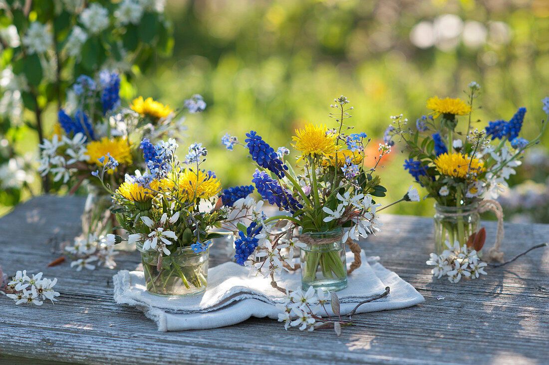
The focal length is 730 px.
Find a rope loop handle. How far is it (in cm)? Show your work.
Position in the image: (499, 232)
Opposite edges: (481, 201), (503, 260)
Span in pixels = sqrt((503 - 481)^2 + (260 - 201)^2) = 63 px
Physical span ≈ 6.2 cm
Depth = focal length * physical span / span in pixels = 730 * 6.2 / 63 = 71.8 cm
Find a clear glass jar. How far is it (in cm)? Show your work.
Position in the image: (175, 272)
Opposite edges: (143, 271), (207, 273)
Span in pixels = sqrt((207 - 143)^2 + (273 - 271)^2) = 64 px
Physical span ≈ 5.7 cm
Depth = focal length * physical span / span in pixels = 730 * 5.7 / 64 = 65.0 cm
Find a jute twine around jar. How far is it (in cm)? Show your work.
Position in the image: (321, 242)
Opposite edges: (270, 273), (357, 244)
Span in pixels = sqrt((357 - 270)^2 + (273 - 244)^2) = 92 px
Physical span ≈ 8.3 cm
Depth = focal length * physical span / span in pixels = 730 * 8.3 / 92 = 65.9 cm
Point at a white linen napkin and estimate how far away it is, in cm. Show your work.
Position in the image: (256, 295)
Opposite edges: (117, 302), (413, 289)
Span in pixels = sqrt((413 - 117)^2 + (302 - 289)^2) = 296 px
Physical span ≈ 26.0 cm
Depth = focal length * physical span / span in pixels = 730 * 26.0 / 296 = 64.1 cm
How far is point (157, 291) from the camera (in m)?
0.65
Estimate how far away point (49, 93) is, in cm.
96.6
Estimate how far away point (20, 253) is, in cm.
77.9
